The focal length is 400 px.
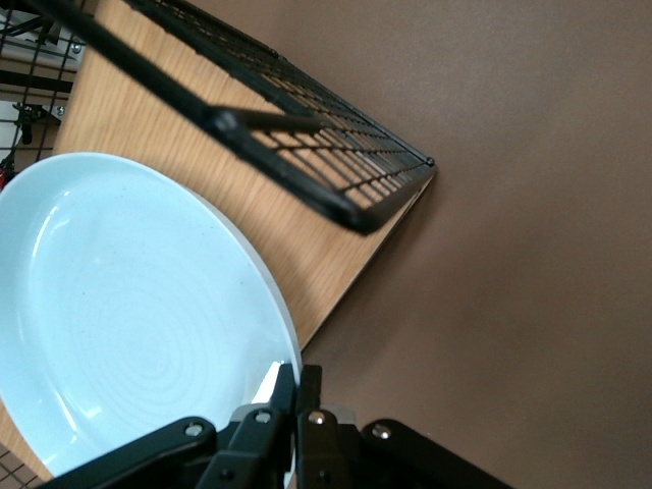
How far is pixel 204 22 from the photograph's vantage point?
20.5 centimetres

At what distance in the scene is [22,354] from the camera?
0.210 m

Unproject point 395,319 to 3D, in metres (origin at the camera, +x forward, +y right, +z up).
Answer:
(0.330, 0.056, -0.061)

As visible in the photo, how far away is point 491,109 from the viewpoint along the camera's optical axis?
0.271m

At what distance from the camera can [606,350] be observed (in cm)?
28.5

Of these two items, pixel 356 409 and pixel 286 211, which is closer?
pixel 286 211

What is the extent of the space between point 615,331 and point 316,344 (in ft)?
0.765

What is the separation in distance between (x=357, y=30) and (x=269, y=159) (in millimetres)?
267

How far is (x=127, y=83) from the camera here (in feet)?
0.545

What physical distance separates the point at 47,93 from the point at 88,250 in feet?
0.760

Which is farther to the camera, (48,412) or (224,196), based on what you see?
(48,412)

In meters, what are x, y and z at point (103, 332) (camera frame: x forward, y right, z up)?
(0.201, -0.116, -0.044)

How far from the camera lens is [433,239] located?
1.000 ft

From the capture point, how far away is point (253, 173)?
160 millimetres

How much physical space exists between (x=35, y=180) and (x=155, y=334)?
8.5 centimetres

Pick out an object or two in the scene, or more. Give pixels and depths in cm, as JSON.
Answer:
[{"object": "plate", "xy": [122, 317], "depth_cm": 19.4}]

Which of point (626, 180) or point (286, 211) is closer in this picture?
point (286, 211)

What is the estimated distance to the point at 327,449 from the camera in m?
0.101
